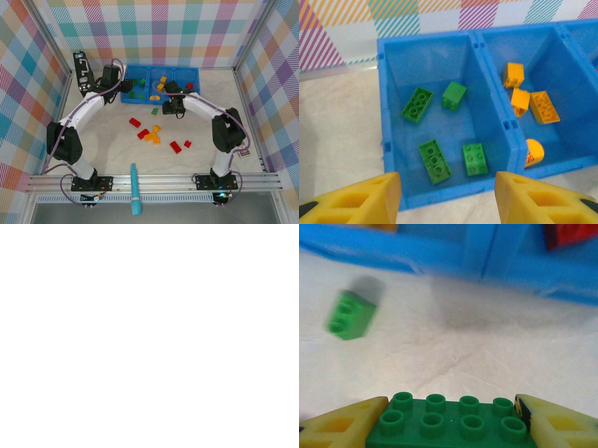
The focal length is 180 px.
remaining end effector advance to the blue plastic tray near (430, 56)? 0.256 m
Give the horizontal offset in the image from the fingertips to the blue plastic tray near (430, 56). 0.027 m to the left
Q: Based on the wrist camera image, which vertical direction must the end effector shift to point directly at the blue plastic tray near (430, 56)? Up
